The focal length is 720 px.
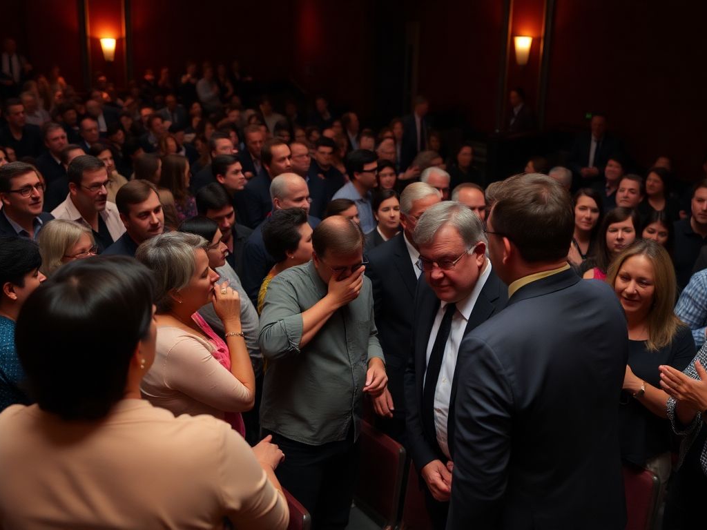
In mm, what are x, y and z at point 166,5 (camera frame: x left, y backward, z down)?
(4037, -15438, -5604)

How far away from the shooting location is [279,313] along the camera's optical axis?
2.64 m

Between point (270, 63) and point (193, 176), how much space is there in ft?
34.3

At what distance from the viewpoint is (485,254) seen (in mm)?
2647

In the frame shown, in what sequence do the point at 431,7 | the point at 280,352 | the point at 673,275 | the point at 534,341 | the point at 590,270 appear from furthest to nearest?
the point at 431,7 > the point at 590,270 > the point at 673,275 > the point at 280,352 > the point at 534,341

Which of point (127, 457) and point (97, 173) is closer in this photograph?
point (127, 457)

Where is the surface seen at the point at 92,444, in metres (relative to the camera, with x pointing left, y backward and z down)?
(0.46, -1.26, 0.32)

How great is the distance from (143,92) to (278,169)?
9.18 metres

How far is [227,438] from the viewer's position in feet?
4.31

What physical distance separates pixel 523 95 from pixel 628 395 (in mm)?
8939

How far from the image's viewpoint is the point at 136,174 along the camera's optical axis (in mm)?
5701

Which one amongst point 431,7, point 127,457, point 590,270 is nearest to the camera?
point 127,457

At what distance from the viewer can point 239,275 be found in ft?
14.0

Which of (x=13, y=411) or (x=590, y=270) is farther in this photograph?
(x=590, y=270)

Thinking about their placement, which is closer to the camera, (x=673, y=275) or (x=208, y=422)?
(x=208, y=422)

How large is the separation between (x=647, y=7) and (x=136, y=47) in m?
10.4

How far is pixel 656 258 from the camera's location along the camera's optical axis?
9.92 ft

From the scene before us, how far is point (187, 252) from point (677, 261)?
13.4 feet

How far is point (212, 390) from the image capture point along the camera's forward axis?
2060 millimetres

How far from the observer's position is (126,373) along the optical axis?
51.1 inches

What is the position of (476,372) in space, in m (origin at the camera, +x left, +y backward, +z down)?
(-0.32, -1.89, 0.28)

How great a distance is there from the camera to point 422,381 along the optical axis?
2575mm

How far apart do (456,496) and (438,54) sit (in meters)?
12.1
